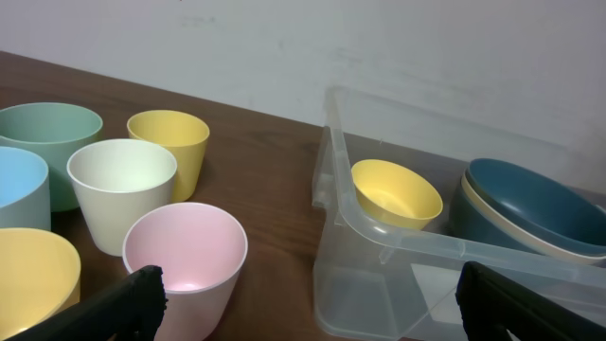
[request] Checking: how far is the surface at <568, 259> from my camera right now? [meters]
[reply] It's about 0.302m away.
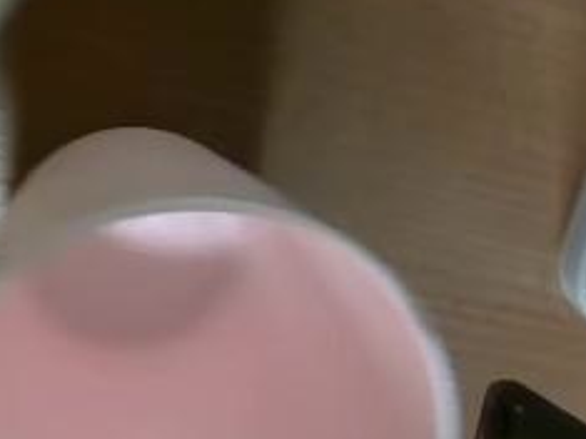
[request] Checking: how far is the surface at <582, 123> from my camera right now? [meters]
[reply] It's about 0.210m away.
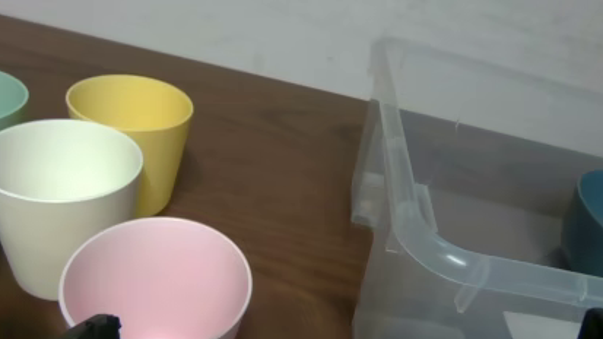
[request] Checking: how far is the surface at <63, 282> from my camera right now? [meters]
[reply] It's about 0.193m away.
